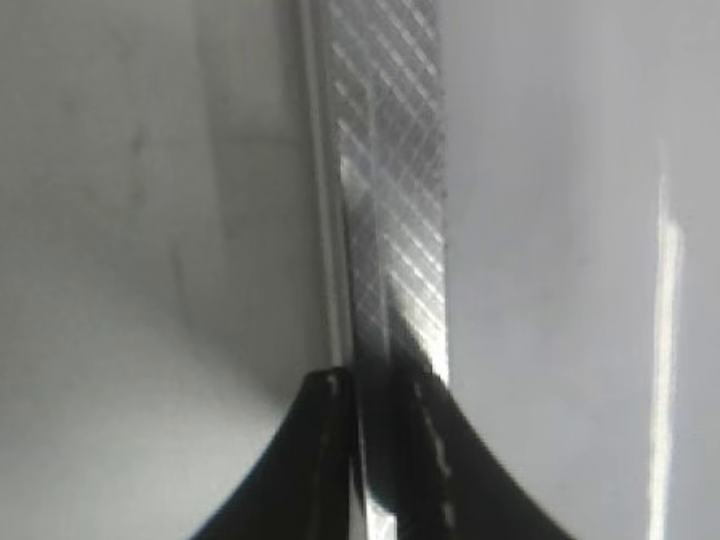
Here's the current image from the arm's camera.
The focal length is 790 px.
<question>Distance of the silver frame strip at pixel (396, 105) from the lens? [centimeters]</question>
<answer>It's roughly 11.3 cm from the lens.</answer>
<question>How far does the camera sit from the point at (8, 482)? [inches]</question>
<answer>Maybe 4.7 in.</answer>
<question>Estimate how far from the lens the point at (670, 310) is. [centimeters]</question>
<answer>About 14.4 cm from the camera.</answer>
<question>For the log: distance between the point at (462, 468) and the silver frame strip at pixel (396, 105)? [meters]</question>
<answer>My estimate is 0.051 m.</answer>
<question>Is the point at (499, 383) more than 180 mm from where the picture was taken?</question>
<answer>No.</answer>
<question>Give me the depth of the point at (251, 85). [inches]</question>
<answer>I'd say 4.4 in.</answer>
